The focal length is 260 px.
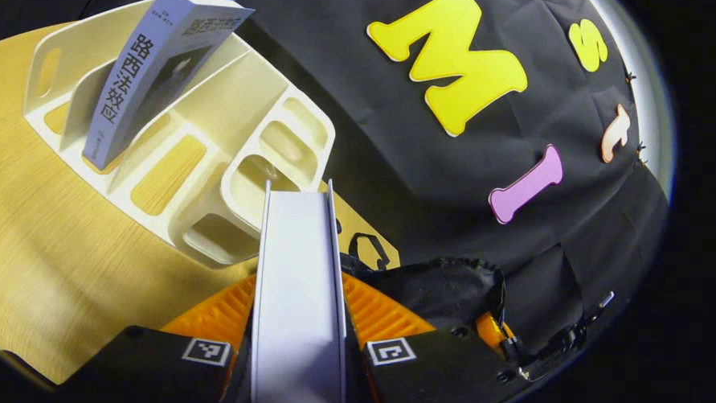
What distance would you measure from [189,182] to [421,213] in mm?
616

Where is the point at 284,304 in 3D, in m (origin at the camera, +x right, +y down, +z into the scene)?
(-0.030, 0.053, 0.102)

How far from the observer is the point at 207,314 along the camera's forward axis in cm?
8.7

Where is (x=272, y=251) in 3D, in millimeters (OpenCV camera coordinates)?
(-42, 29, 122)

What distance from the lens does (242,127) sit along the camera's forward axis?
355mm

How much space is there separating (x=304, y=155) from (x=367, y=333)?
10.24 inches

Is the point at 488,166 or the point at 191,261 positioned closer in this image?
the point at 191,261

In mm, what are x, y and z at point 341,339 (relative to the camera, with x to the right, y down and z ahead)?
(-3, 66, 93)

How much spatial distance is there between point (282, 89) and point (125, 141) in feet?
0.765

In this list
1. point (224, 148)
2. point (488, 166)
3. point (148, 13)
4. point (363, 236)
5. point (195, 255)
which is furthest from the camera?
point (363, 236)

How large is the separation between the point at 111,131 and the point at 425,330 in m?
0.302

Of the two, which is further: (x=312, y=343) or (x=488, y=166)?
(x=488, y=166)

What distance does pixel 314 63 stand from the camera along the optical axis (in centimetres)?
45.4

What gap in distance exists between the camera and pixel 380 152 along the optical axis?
601 mm

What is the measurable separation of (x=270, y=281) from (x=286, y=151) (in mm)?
229

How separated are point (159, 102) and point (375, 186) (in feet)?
1.811

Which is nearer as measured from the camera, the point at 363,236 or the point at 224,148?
the point at 224,148

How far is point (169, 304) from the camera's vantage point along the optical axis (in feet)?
0.660

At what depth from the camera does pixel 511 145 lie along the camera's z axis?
0.582 m

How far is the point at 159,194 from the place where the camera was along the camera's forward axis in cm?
25.3

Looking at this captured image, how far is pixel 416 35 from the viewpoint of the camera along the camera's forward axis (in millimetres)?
429

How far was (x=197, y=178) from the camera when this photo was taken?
32.1cm

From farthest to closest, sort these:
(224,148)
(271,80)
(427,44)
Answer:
(427,44), (224,148), (271,80)
